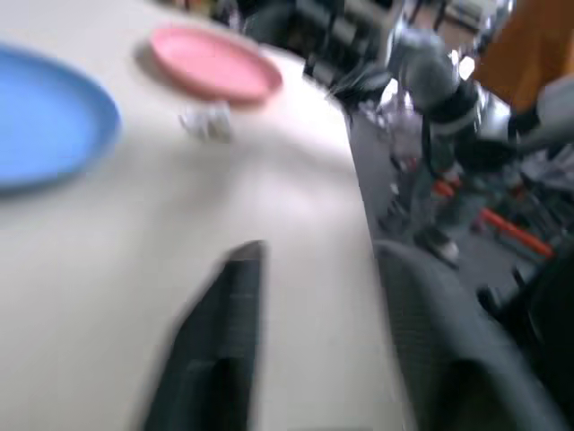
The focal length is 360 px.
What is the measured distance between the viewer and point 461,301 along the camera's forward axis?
6.7 centimetres

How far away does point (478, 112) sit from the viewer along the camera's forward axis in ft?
1.29

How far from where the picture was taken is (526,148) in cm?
40.5

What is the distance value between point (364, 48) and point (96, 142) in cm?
23.5

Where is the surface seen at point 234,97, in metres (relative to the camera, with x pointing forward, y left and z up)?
(0.469, 0.073, 0.161)

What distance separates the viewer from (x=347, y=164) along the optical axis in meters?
0.47

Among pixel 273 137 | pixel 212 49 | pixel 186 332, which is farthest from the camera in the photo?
pixel 212 49

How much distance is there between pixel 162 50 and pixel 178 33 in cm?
9.4

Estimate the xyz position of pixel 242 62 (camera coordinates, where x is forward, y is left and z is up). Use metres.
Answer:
(0.579, 0.078, 0.257)

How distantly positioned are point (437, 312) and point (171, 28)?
2.007 feet

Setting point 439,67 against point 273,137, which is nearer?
point 439,67

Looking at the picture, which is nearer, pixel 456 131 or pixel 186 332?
pixel 186 332

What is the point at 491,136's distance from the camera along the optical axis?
0.41 metres

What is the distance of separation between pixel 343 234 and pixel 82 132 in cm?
26.6

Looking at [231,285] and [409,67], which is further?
[409,67]

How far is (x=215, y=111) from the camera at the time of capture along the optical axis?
402 mm

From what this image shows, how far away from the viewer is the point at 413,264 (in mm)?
79

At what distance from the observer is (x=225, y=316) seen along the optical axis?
2.58 inches

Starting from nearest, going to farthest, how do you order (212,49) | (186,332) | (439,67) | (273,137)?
(186,332), (439,67), (273,137), (212,49)

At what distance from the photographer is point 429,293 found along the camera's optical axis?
69mm

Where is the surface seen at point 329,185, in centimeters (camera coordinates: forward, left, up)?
(41.9, -4.7, 3.8)

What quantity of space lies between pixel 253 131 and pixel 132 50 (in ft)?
0.69

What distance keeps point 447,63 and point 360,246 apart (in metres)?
0.21
